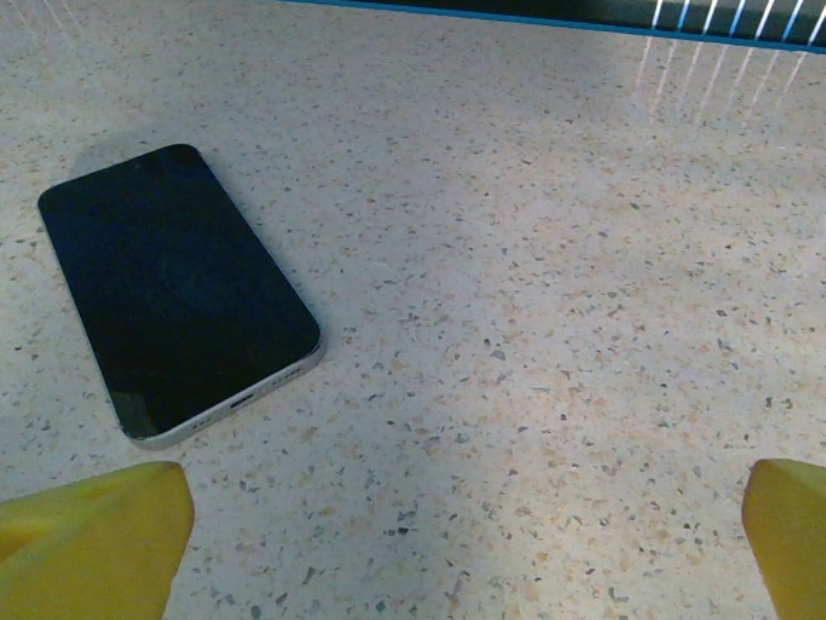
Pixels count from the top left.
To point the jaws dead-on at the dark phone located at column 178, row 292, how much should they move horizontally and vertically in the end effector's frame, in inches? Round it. 4 inches left / 1 inch down
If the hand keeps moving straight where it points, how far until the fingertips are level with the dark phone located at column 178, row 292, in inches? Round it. 5 inches
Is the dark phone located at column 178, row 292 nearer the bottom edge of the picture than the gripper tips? no
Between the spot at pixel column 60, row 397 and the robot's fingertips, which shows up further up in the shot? the spot at pixel column 60, row 397
